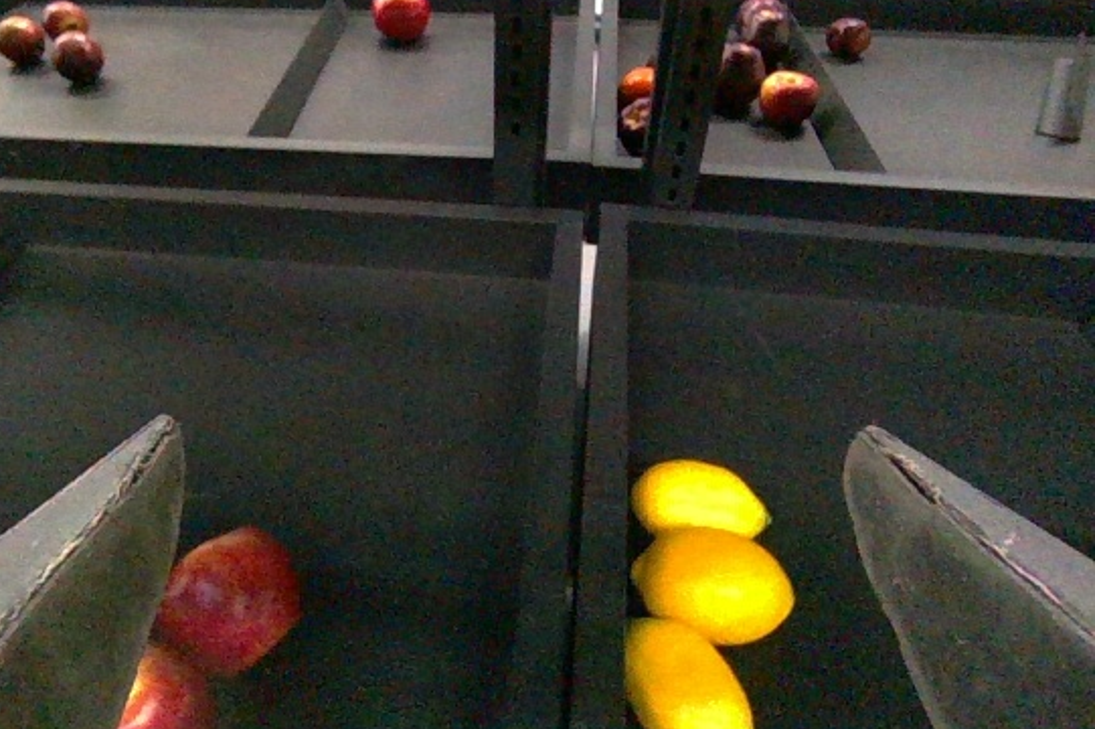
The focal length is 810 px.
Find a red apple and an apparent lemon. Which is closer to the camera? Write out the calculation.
Red apple: pixel (229, 606), depth ≈ 46.1 cm
Apparent lemon: pixel (679, 493), depth ≈ 54.7 cm
Comparison: 46.1 < 54.7
Closer to the camera: red apple
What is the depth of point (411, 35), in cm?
142.4
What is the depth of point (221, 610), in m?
0.458
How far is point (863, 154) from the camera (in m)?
0.982
